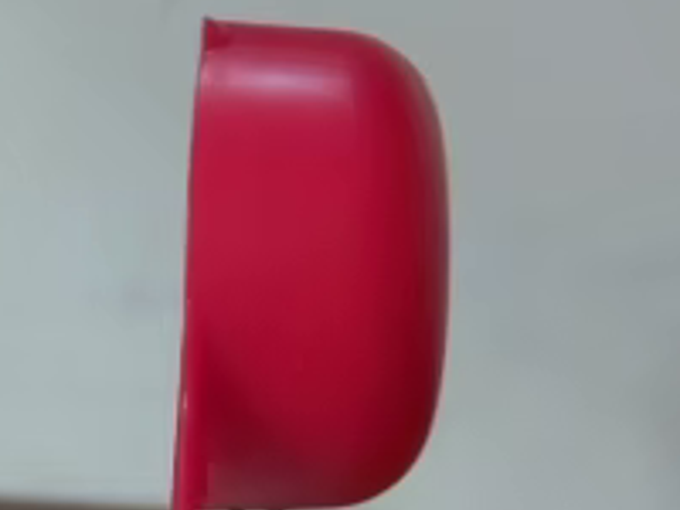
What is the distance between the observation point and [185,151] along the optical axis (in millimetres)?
510

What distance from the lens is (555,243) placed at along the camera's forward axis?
1.528 ft

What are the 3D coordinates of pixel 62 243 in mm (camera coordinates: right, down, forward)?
(-146, -6, 567)

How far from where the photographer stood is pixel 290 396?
3.74 inches

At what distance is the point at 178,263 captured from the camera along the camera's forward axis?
1.788 feet

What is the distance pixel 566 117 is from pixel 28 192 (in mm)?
275

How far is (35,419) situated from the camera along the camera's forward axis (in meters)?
0.65

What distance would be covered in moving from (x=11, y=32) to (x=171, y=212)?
0.12 m

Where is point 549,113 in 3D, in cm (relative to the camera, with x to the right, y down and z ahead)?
(7.8, -5.4, 44.0)

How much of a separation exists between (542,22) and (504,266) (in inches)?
4.23

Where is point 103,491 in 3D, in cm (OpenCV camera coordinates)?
(-14.4, 14.3, 65.5)

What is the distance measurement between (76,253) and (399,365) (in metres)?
0.49

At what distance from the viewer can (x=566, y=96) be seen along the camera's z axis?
0.43 metres

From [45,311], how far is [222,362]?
525 mm

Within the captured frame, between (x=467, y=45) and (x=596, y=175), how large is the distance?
71 mm

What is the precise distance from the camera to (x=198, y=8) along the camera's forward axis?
18.47 inches

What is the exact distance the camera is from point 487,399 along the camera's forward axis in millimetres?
517

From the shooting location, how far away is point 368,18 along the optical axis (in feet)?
1.46
